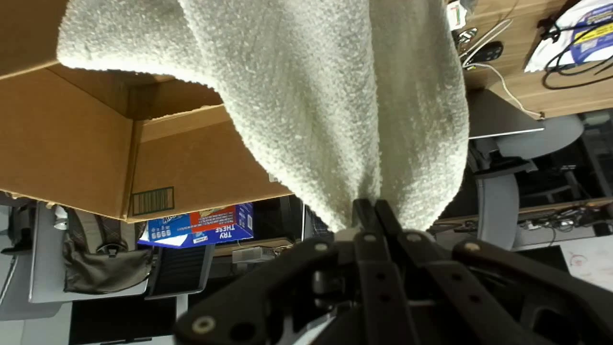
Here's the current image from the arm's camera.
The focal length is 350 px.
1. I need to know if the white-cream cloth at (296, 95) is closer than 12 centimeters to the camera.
No.
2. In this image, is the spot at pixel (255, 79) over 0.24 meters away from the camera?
No.
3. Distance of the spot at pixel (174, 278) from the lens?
Looks like 199.0 centimeters.
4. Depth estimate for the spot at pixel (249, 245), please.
Its depth is about 252.2 centimeters.
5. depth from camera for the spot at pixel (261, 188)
About 53.6 centimeters.
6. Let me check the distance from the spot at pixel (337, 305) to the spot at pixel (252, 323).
4.5 centimeters
